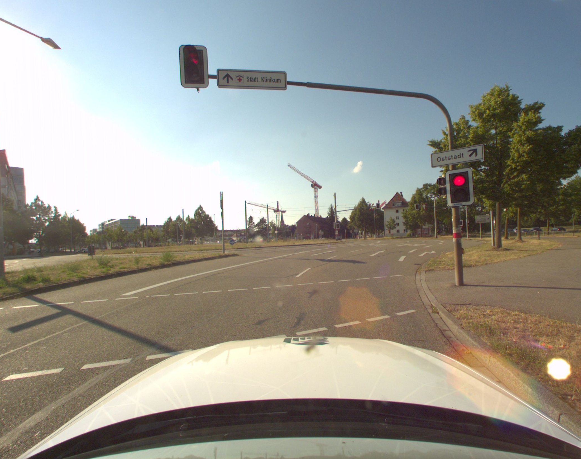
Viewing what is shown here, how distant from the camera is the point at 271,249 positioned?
30189 mm

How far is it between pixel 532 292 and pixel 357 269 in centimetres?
614

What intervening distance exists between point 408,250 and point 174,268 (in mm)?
16540

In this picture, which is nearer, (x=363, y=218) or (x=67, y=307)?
(x=67, y=307)

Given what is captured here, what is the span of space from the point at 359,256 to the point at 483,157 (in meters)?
11.8

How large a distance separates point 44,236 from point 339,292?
237 feet

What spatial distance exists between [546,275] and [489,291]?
118 inches

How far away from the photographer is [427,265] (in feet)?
36.2

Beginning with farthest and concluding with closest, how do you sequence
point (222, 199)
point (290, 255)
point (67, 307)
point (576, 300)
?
point (222, 199) > point (290, 255) > point (67, 307) > point (576, 300)

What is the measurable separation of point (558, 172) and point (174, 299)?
58.3 ft

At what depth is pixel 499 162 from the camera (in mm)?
16611

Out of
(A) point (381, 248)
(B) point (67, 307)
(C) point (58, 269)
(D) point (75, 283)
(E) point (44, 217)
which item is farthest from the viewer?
(E) point (44, 217)

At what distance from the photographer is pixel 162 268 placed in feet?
46.8

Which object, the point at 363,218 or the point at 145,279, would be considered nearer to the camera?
the point at 145,279

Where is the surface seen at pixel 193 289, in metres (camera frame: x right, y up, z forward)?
(-2.84, -1.75, 8.05)

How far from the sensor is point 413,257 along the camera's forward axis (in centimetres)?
1571

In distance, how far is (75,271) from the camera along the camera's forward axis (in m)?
11.9

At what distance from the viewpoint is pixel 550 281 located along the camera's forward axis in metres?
6.88

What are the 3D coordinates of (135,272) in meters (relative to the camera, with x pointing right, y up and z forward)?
(-7.03, -1.94, 12.60)

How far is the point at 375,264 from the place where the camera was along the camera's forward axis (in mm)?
13202

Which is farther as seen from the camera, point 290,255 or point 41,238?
point 41,238

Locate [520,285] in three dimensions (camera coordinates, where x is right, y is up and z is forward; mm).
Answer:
(5957, -1418, 6707)

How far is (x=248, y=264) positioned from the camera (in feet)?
50.6
